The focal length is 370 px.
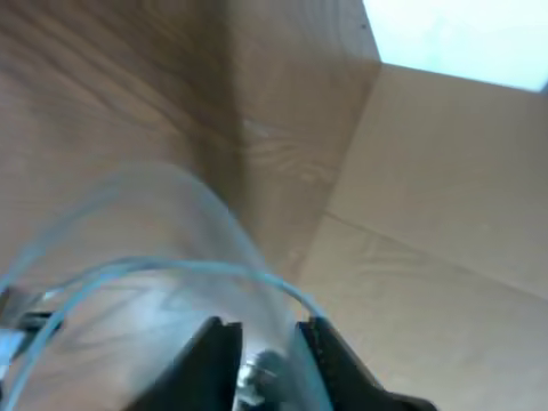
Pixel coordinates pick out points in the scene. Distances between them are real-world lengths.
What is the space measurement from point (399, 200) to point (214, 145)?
24.21 inches

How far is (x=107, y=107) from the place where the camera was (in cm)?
29.8

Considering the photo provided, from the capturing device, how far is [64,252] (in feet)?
1.02

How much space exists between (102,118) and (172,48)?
0.10 meters

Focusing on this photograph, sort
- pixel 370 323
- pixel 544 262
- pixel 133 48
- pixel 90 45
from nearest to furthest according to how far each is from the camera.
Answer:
pixel 90 45 → pixel 133 48 → pixel 544 262 → pixel 370 323

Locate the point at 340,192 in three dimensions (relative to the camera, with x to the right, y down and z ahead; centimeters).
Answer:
(17.6, -3.5, 98.3)

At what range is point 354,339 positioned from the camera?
3.134 ft

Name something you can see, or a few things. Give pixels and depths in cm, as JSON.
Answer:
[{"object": "pale brown board", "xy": [470, 206], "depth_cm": 86.2}]

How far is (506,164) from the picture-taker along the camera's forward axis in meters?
0.84

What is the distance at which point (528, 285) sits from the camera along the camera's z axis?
814mm

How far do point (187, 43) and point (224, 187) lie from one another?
20.3 cm

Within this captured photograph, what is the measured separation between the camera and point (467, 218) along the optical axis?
86.5cm

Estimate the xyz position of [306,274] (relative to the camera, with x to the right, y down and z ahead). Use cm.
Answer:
(8.8, 18.7, 100.9)

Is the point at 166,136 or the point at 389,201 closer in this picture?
the point at 166,136

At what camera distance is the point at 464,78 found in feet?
2.89

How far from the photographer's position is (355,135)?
3.202 feet

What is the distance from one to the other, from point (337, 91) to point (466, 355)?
0.67 metres

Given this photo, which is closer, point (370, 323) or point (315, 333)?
point (315, 333)
